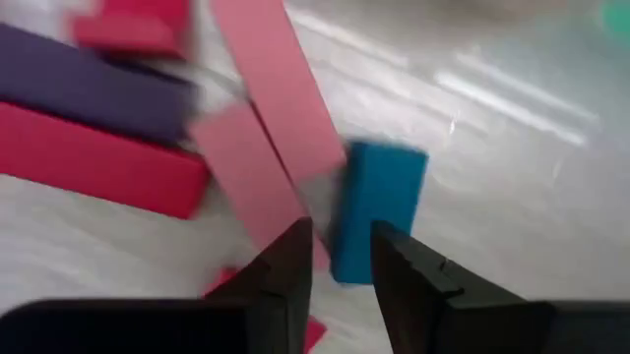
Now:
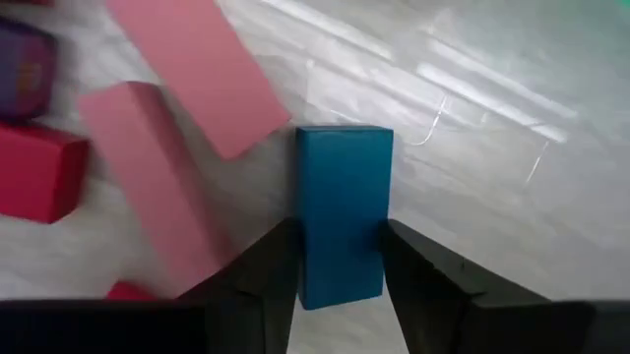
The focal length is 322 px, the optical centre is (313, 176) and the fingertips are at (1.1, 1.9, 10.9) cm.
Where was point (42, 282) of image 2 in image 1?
[170, 263]
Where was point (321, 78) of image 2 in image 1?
[371, 98]
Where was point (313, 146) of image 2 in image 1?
[368, 158]
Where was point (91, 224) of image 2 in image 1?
[206, 221]
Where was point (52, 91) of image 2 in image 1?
[187, 122]
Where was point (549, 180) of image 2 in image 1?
[569, 181]
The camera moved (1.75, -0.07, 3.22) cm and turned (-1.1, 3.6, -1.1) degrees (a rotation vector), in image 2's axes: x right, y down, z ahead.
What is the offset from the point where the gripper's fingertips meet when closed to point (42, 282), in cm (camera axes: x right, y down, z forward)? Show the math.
Match in image 1: (170, 263)
Lens distortion: small
Corrected for the turn = (170, 263) rotated by (1.1, -3.6, 1.1) degrees = (144, 256)
Disparity in x = 144 - 42 = 102 px
Pixels from centre = 144 - 313 = -169 px
Depth = (focal length · move right - pixels from centre · move ahead) / disparity = (322 · 1.75 - (-169) · 3.22) / 102 = (563.5 - (-544.18)) / 102 = 1107.68 / 102 = 10.9 cm
Right of the camera ≈ -9.3 cm
Down from the camera ≈ 3.7 cm
Offset = (right, down, depth) - fingertips = (-9.3, 3.7, 10.9) - (1.1, 1.9, 10.9) = (-10.4, 1.8, 0.0) cm
Between the fingers? no
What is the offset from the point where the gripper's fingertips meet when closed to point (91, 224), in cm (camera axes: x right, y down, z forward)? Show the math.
Match in image 1: (206, 221)
Lens distortion: small
Corrected for the turn = (206, 221) rotated by (1.1, -3.6, 1.1) degrees = (183, 213)
Disparity in x = 183 - 91 = 92 px
Pixels from centre = 183 - 313 = -130 px
Depth = (focal length · move right - pixels from centre · move ahead) / disparity = (322 · 1.75 - (-130) · 3.22) / 92 = (563.5 - (-418.6)) / 92 = 982.1 / 92 = 10.7 cm
Right of the camera = (x - centre x) · depth / focal length = (91 - 313) · 10.7 / 322 = -7.4 cm
Down from the camera = (y - centre y) · depth / focal length = (224 - 176) · 10.7 / 322 = 1.6 cm
Offset = (right, down, depth) - fingertips = (-7.4, 1.6, 10.7) - (1.1, 1.9, 10.9) = (-8.5, -0.3, -0.2) cm
Between the fingers? no
